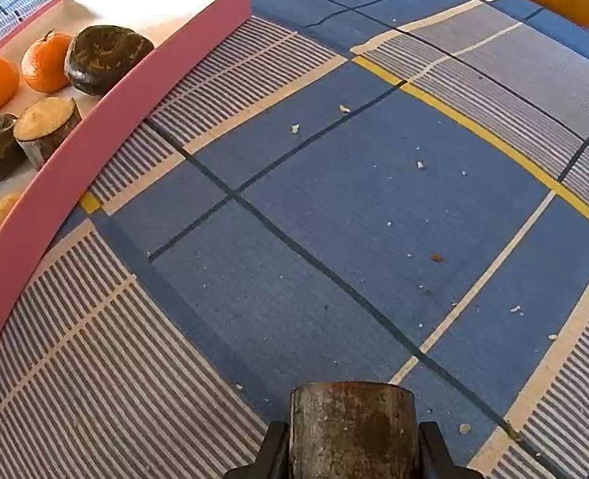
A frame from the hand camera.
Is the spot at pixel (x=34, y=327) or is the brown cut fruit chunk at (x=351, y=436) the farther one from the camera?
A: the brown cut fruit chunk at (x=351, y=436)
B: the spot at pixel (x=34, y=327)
B
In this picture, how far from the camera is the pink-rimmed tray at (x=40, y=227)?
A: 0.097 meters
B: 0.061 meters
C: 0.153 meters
C
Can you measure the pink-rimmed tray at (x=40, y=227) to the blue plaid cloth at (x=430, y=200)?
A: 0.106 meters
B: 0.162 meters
B
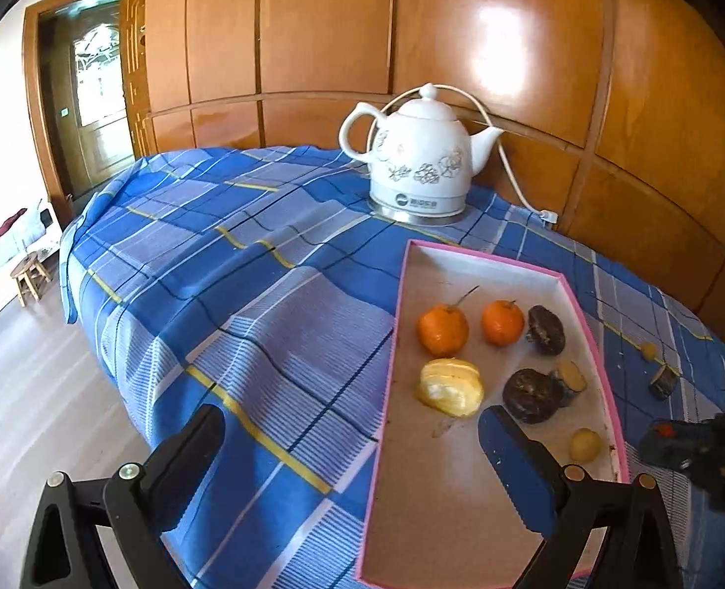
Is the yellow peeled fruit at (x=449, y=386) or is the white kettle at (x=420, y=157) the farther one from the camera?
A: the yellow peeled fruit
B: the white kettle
B
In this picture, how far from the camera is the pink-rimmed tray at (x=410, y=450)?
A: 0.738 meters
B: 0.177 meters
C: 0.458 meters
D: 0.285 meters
B
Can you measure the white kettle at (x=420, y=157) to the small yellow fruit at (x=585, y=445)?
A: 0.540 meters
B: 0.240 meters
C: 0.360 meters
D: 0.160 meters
C
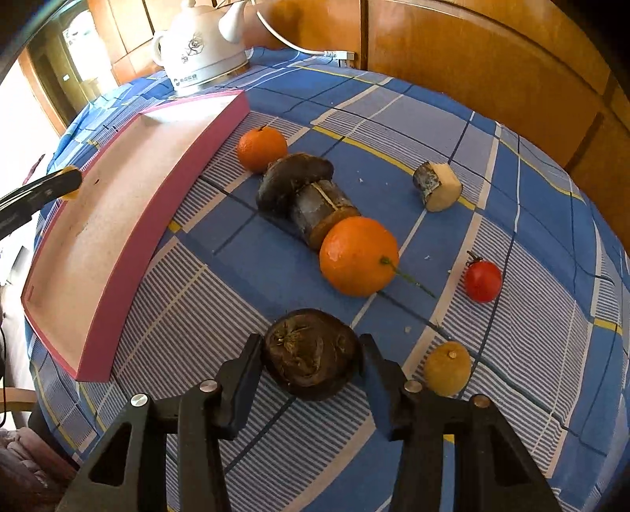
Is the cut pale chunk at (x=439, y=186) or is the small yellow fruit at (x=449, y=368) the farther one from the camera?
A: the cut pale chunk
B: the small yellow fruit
A
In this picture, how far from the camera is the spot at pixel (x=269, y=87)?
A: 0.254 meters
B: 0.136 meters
A
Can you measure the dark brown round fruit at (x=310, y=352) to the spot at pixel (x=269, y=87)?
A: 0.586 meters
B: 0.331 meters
B
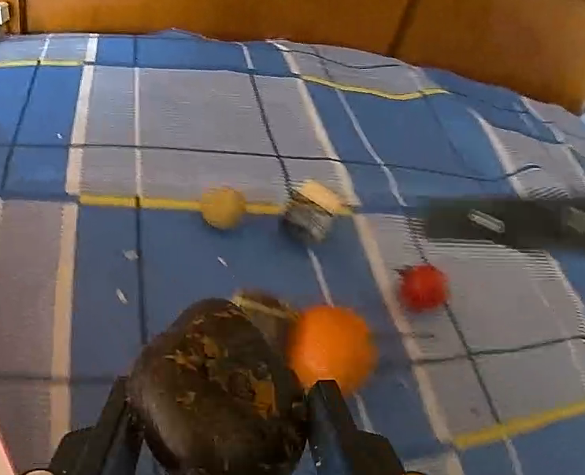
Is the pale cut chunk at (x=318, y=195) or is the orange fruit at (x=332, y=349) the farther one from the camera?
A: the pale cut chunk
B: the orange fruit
A
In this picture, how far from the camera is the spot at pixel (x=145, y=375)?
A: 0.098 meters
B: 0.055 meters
A
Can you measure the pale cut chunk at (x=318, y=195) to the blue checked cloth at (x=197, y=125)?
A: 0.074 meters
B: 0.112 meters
B
